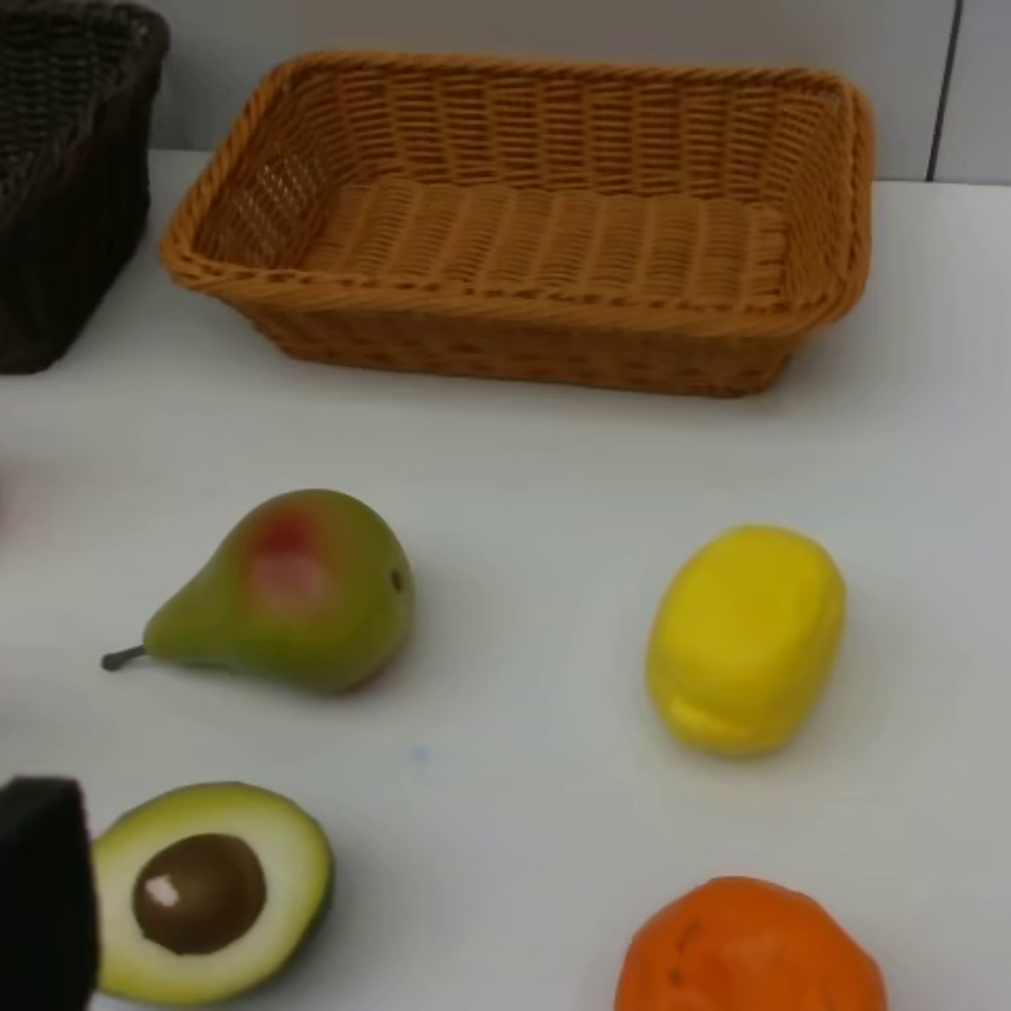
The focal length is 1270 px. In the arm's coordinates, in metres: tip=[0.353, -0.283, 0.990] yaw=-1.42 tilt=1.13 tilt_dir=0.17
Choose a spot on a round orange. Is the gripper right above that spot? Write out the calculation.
Round orange: pixel (752, 967)
Spot straight below the gripper: below the image
Offset right in the image ≈ 0.038 m
Offset up in the image ≈ 0.079 m
Image right, in the arm's axes = (cos(yaw), sin(yaw)) = (cos(-1.42), sin(-1.42)) = (0.150, -0.989)
Image up, in the arm's axes = (-sin(yaw), cos(yaw)) = (0.989, 0.150)
Move = offset right × image right + offset up × image up = 0.038 × (0.150, -0.989) + 0.079 × (0.989, 0.150) = (0.084, -0.026) m
Goal = tip + move = (0.353, -0.283) + (0.084, -0.026) = (0.437, -0.309) m
Length of the move = √(0.084² + (-0.026)²) = 0.088 m
Lined up (within 0.02 m)? 0.088 ≥ 0.02, so no
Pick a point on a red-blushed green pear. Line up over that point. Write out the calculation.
Red-blushed green pear: pixel (287, 597)
Spot straight below the gripper: below the image
Offset right in the image ≈ -0.104 m
Offset up in the image ≈ 0.208 m
Image right, in the arm's axes = (cos(yaw), sin(yaw)) = (cos(-1.42), sin(-1.42)) = (0.150, -0.989)
Image up, in the arm's axes = (-sin(yaw), cos(yaw)) = (0.989, 0.150)
Move = offset right × image right + offset up × image up = -0.104 × (0.150, -0.989) + 0.208 × (0.989, 0.150) = (0.190, 0.134) m
Goal = tip + move = (0.353, -0.283) + (0.190, 0.134) = (0.543, -0.149) m
Length of the move = √(0.190² + 0.134²) = 0.232 m
Lined up to begin with (within 0.02 m)? 0.232 ≥ 0.02, so no
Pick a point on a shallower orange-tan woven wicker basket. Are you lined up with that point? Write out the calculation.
Shallower orange-tan woven wicker basket: pixel (525, 340)
Spot straight below the gripper: below the image
Offset right in the image ≈ -0.028 m
Offset up in the image ≈ 0.355 m
Image right, in the arm's axes = (cos(yaw), sin(yaw)) = (cos(-1.42), sin(-1.42)) = (0.150, -0.989)
Image up, in the arm's axes = (-sin(yaw), cos(yaw)) = (0.989, 0.150)
Move = offset right × image right + offset up × image up = -0.028 × (0.150, -0.989) + 0.355 × (0.989, 0.150) = (0.347, 0.081) m
Goal = tip + move = (0.353, -0.283) + (0.347, 0.081) = (0.700, -0.202) m
Length of the move = √(0.347² + 0.081²) = 0.356 m
Lined up (within 0.02 m)? 0.356 ≥ 0.02, so no
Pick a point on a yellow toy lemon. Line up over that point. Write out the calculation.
Yellow toy lemon: pixel (744, 639)
Spot straight below the gripper: below the image
Offset right in the image ≈ 0.046 m
Offset up in the image ≈ 0.183 m
Image right, in the arm's axes = (cos(yaw), sin(yaw)) = (cos(-1.42), sin(-1.42)) = (0.150, -0.989)
Image up, in the arm's axes = (-sin(yaw), cos(yaw)) = (0.989, 0.150)
Move = offset right × image right + offset up × image up = 0.046 × (0.150, -0.989) + 0.183 × (0.989, 0.150) = (0.188, -0.018) m
Goal = tip + move = (0.353, -0.283) + (0.188, -0.018) = (0.541, -0.301) m
Length of the move = √(0.188² + (-0.018)²) = 0.189 m
Lined up to begin with (within 0.02 m)? 0.189 ≥ 0.02, so no
